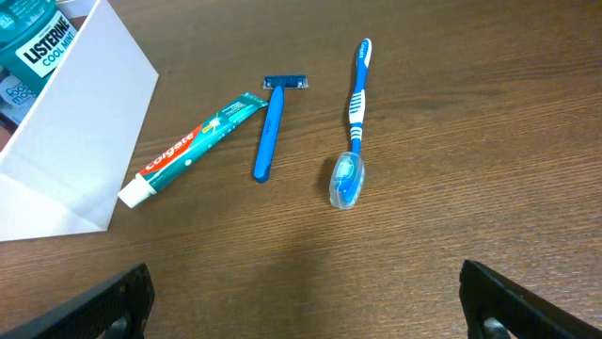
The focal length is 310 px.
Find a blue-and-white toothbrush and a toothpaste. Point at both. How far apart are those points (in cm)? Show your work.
Blue-and-white toothbrush: at (345, 180), depth ≈ 20.7 cm
Toothpaste: at (166, 168), depth ≈ 24.4 cm
Gap in the image plane ≈ 13.8 cm
Depth gap = 24.4 − 20.7 = 3.7 cm
Straight-line distance = √(gap in the image plane² + depth gap²) = √(13.8² + 3.7²) = 14.3 cm
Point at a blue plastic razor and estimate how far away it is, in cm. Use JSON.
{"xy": [277, 83], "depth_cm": 29.4}
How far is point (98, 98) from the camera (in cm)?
24.8
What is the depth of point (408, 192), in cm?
21.5
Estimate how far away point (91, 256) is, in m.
0.232
